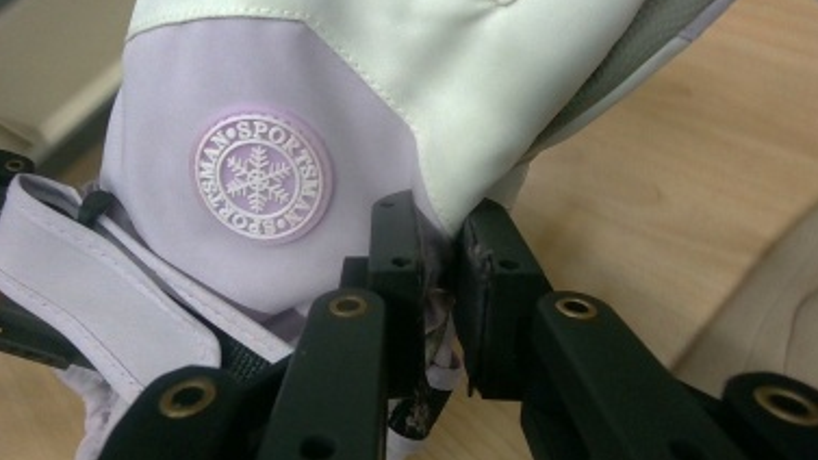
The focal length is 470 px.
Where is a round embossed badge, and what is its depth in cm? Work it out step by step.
Pixel: (261, 168)
Opposite edges: (196, 176), (328, 176)
Span in the image = 328 − 196 = 132 px
Real span ≈ 2.8 cm
Depth = focal length × real span / span in the image = 470 × 2.8 / 132 = 10.0 cm
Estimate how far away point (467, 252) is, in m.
0.092
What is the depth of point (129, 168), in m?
0.108
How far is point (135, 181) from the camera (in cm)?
10.7
